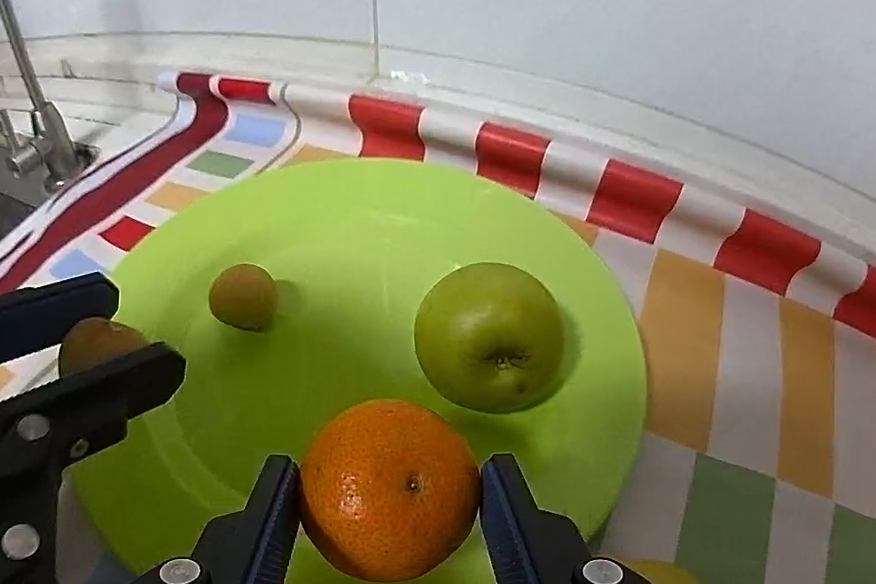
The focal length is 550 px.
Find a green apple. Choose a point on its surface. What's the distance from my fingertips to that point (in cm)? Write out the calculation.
Where the fingertips would meet: at (396, 472), depth: about 12.9 cm
Green apple: at (489, 337), depth: about 16.2 cm
Ahead = object depth - fingertip depth = 16.2 - 12.9 = 3.3 cm
Right of the fingertips: about 2.8 cm
Down from the fingertips: about -3.2 cm
Distance = sqrt(ahead^2 + right^2 + down^2) = sqrt(3.3^2 + 2.8^2 + (-3.2)^2) = 5.4 cm
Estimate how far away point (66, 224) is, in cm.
27.0
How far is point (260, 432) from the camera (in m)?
0.186
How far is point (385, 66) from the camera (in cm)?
28.2
